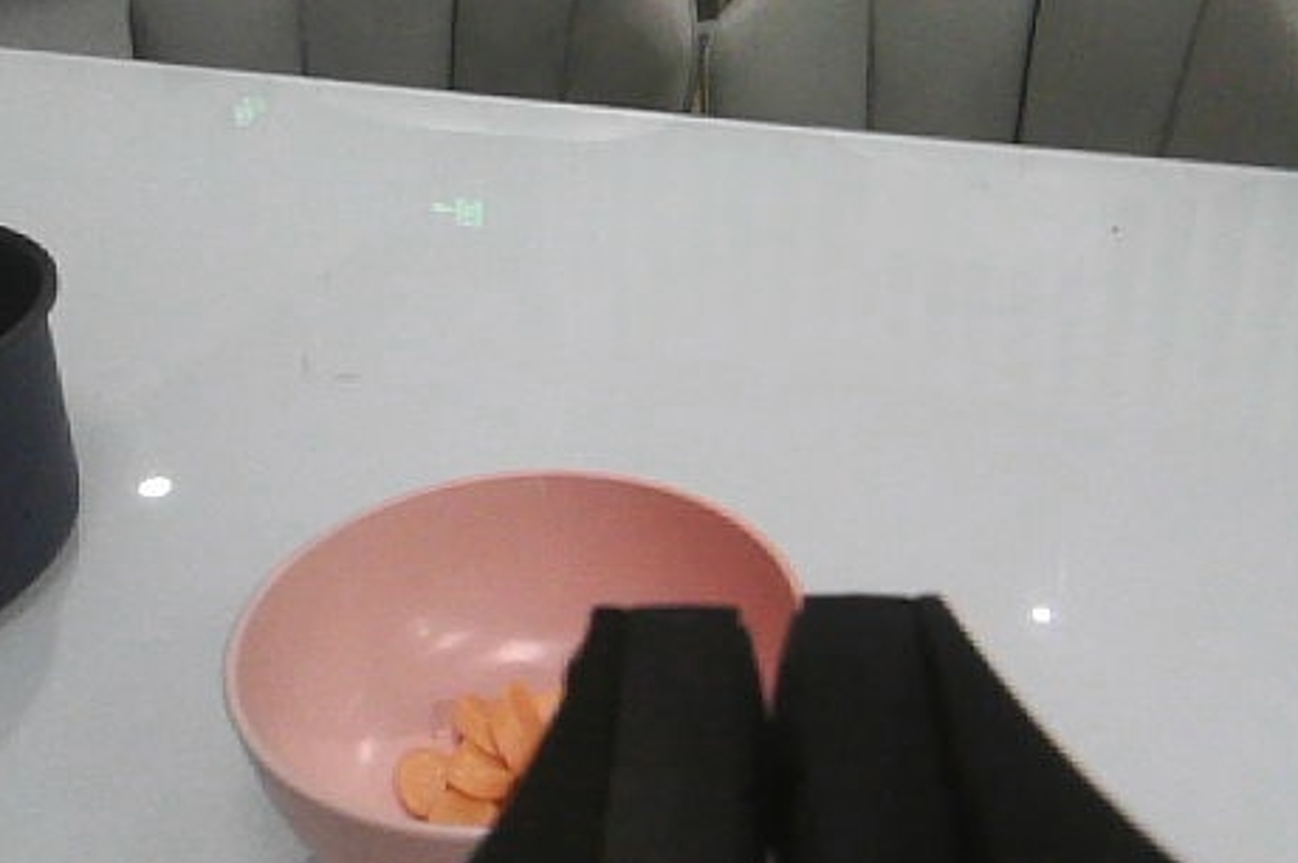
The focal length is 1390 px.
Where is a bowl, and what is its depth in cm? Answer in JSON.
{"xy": [458, 588], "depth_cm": 40.0}
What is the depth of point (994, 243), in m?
0.719
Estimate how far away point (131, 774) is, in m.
0.363
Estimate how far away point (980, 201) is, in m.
0.775
